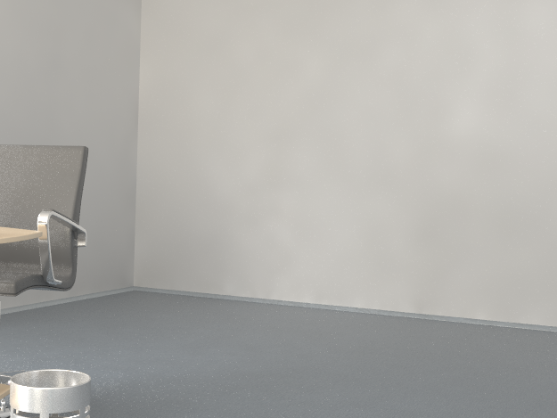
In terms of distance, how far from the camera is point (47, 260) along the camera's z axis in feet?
9.41

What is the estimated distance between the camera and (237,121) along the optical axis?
6.39 m

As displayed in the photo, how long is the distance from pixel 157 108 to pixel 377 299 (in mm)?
2435

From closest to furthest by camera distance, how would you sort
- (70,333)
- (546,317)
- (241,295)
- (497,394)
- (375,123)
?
(497,394)
(70,333)
(546,317)
(375,123)
(241,295)

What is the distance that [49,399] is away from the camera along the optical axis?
6.32 ft

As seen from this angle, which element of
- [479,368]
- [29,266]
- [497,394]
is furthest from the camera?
[479,368]

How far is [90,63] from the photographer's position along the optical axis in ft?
19.9

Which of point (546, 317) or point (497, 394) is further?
point (546, 317)

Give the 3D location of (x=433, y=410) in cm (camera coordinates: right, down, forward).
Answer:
(63, 83, 331)

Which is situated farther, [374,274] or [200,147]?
[200,147]

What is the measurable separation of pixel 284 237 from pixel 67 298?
1.75 meters

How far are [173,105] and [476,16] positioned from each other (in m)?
2.49

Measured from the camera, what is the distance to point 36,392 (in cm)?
192

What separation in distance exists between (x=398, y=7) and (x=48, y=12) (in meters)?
2.55

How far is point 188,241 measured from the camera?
6565mm

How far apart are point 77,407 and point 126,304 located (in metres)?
3.98

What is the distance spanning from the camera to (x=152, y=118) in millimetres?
6687

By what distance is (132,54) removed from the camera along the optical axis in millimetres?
6615

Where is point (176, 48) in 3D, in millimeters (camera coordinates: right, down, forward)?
(-854, -1348, 6595)

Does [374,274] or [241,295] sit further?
[241,295]

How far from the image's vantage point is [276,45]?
6.26 metres

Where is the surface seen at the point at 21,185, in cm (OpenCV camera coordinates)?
(-108, -10, 325)

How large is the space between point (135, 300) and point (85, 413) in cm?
414
